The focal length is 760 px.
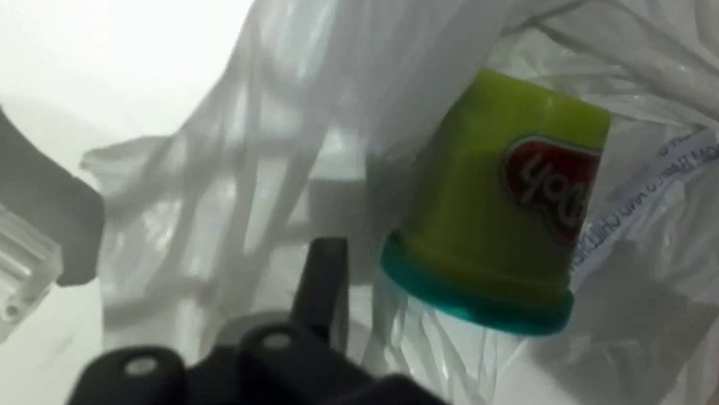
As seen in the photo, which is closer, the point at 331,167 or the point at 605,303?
the point at 331,167

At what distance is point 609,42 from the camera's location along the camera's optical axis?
0.629 ft

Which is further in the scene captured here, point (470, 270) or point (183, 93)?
point (183, 93)

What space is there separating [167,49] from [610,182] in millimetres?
126

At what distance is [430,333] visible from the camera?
0.745ft

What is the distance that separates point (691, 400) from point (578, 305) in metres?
0.049

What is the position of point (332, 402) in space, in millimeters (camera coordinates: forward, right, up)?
(96, -3, -25)

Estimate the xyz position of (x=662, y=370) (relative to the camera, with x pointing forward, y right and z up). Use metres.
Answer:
(0.224, 0.090, -0.050)

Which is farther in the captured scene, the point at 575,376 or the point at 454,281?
the point at 575,376

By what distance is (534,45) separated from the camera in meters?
0.195

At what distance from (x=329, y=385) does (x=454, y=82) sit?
0.090m

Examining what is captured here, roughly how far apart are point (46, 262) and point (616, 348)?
158 millimetres

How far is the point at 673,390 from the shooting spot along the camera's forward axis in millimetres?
227

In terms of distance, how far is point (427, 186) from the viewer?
0.576 ft

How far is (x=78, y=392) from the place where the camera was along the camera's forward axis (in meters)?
0.107

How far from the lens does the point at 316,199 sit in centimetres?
18.2

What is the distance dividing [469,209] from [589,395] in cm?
9.7

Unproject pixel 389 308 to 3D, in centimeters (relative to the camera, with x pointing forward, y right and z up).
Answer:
(21.8, 0.9, -3.0)

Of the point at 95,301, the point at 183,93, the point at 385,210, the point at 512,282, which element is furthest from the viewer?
the point at 95,301

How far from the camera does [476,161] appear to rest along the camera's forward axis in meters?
0.168

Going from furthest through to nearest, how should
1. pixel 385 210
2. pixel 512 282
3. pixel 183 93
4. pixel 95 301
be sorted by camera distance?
pixel 95 301 → pixel 183 93 → pixel 385 210 → pixel 512 282

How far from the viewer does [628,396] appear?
22.9cm

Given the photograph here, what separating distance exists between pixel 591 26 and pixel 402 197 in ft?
0.217
